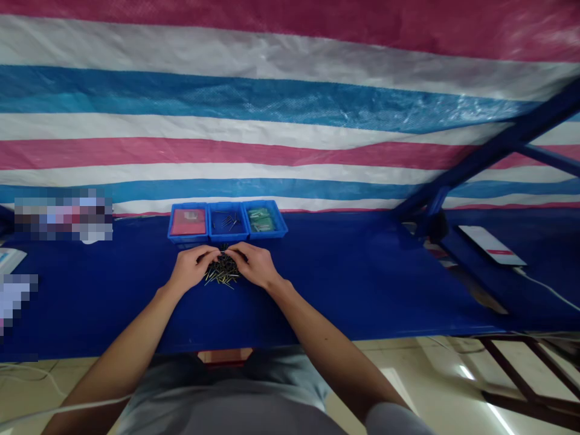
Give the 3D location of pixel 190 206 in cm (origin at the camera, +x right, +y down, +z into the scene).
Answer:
(-27.2, -4.0, 47.3)

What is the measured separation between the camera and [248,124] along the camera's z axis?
0.349 m

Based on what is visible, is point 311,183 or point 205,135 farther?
point 311,183

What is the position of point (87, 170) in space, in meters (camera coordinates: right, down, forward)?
(-0.434, -0.139, 0.307)

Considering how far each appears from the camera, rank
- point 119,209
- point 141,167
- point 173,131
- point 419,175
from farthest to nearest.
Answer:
1. point 419,175
2. point 119,209
3. point 141,167
4. point 173,131

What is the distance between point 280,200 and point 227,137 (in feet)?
0.879

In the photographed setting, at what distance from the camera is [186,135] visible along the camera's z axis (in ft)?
1.118

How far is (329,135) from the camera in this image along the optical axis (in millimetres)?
400

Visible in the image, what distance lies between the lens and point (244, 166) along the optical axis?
0.458 metres

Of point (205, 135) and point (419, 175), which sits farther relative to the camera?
point (419, 175)

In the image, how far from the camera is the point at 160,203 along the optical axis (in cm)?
45.4

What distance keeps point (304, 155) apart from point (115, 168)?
42.8 cm

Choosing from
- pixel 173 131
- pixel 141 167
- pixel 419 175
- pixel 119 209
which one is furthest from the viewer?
pixel 419 175

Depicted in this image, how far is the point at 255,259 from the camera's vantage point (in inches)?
14.00

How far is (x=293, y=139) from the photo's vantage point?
393mm

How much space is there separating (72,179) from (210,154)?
0.318m

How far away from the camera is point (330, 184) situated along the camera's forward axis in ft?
1.831

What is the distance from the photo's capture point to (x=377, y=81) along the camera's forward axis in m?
0.348

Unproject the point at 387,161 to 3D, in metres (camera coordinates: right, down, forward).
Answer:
(0.217, -0.175, 0.532)

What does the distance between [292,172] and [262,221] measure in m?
0.183

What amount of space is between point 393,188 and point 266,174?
338 millimetres

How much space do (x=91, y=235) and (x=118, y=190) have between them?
15.7 cm

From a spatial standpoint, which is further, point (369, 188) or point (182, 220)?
point (369, 188)
